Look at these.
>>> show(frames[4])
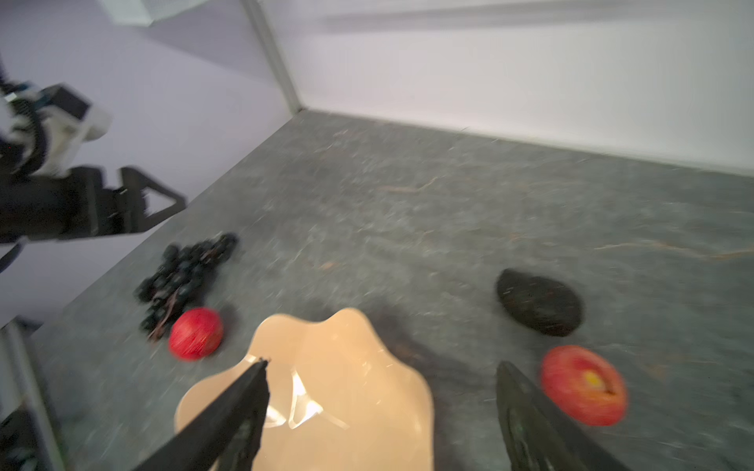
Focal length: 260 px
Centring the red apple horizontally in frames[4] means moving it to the left.
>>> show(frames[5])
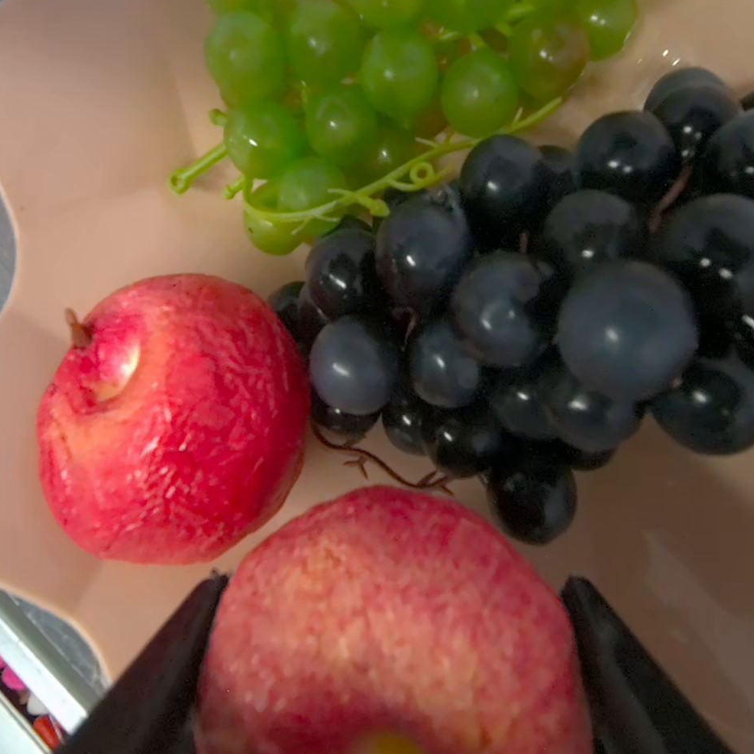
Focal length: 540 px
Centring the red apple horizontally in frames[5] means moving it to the right.
